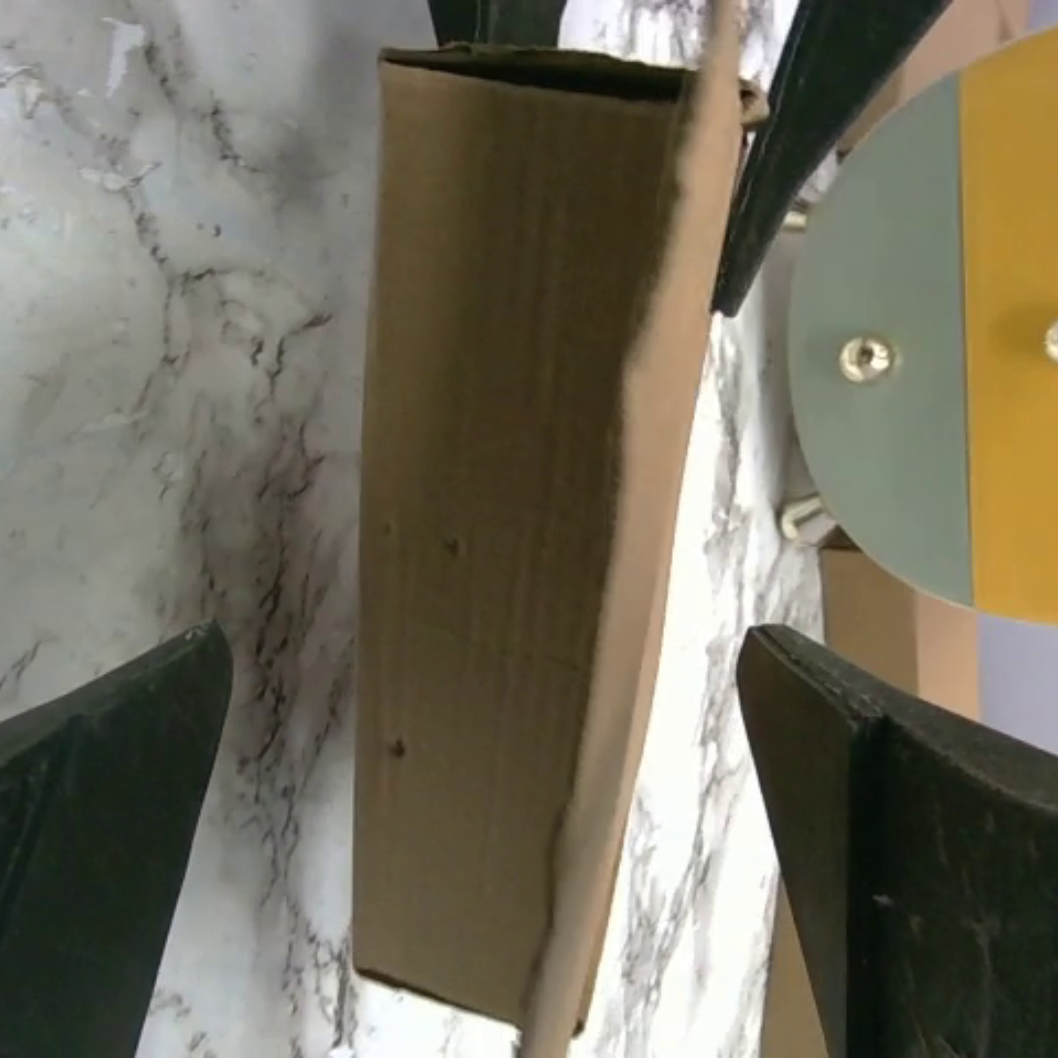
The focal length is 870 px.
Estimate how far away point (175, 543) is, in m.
0.213
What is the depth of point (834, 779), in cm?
10.4
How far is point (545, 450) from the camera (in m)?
0.122
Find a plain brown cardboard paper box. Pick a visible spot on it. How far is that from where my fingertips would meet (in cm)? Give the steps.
Where the fingertips would meet: pixel (482, 639), depth ≈ 14.9 cm
Plain brown cardboard paper box: pixel (525, 159), depth ≈ 11.0 cm
Forward = object depth - fingertip depth = 11.0 - 14.9 = -3.9 cm
Right of the fingertips ≈ 0.7 cm
Down from the fingertips ≈ -6.6 cm
Distance = sqrt(forward^2 + right^2 + down^2) = sqrt((-3.9)^2 + 0.7^2 + (-6.6)^2) = 7.7 cm
